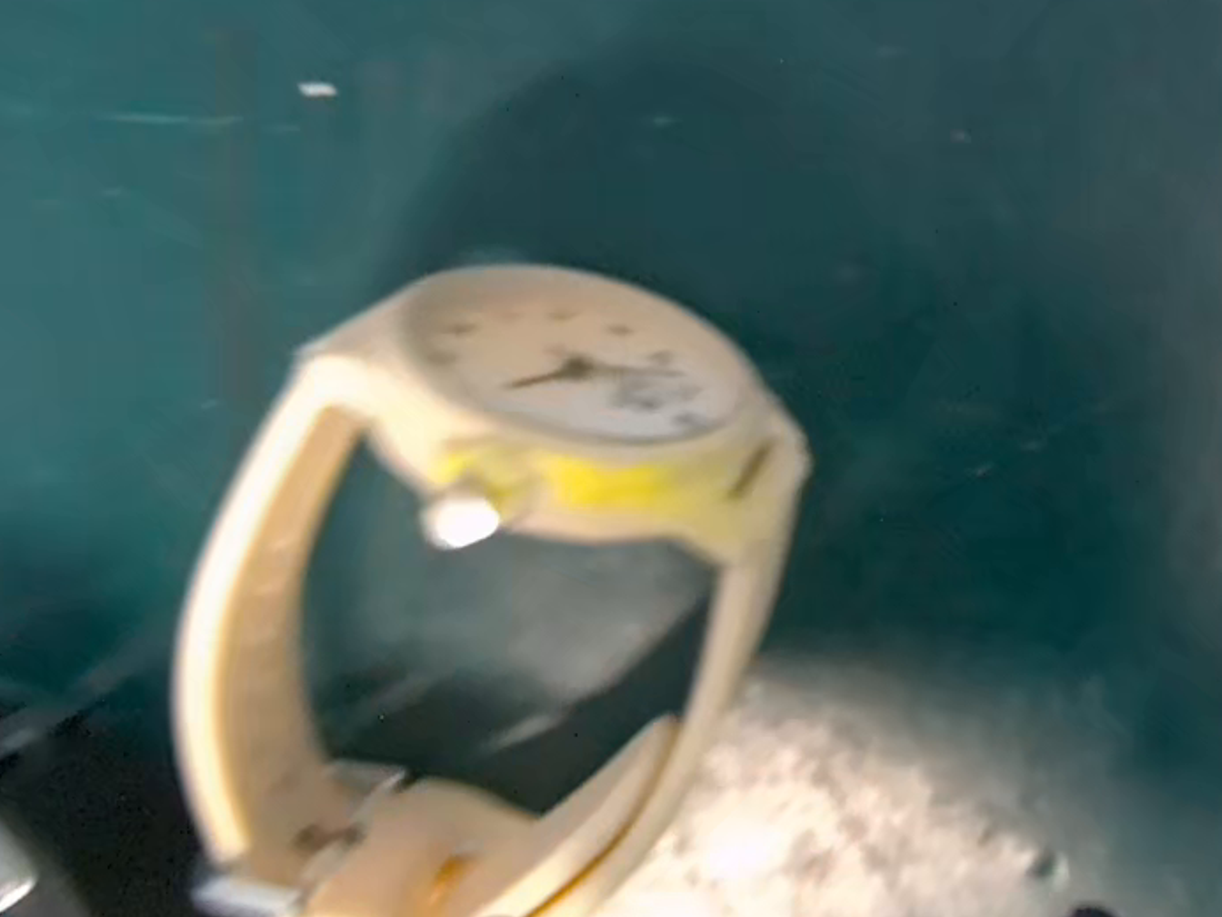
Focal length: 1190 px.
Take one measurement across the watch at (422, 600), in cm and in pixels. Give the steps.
Physical span ≈ 5.1 cm
Edges: (223, 504), (710, 739)
Apparent span = √((710 - 223)² + (739 - 504)²) = 541 px
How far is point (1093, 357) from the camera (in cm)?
10.6
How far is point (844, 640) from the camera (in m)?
0.116
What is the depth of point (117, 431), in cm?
13.1
